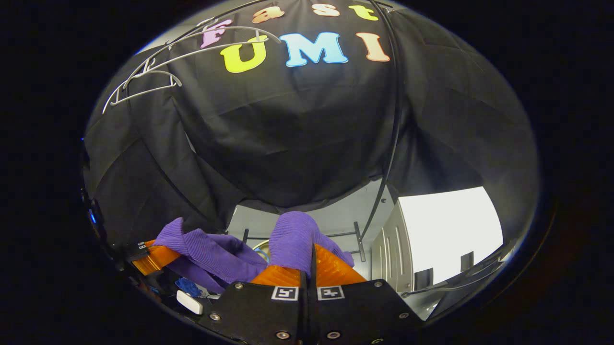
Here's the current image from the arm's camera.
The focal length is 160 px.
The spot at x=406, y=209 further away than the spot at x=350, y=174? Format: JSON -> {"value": false}
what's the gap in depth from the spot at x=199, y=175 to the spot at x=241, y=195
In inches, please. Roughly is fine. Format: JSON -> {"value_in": 11}
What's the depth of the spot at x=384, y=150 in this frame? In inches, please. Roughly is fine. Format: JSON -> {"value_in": 41}
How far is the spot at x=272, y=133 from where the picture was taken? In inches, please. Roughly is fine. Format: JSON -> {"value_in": 33}
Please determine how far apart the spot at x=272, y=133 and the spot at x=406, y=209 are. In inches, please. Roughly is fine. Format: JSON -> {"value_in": 30}
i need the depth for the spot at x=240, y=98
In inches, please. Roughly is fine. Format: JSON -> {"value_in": 27}
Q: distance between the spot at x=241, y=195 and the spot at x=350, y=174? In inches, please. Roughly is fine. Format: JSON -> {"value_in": 36}
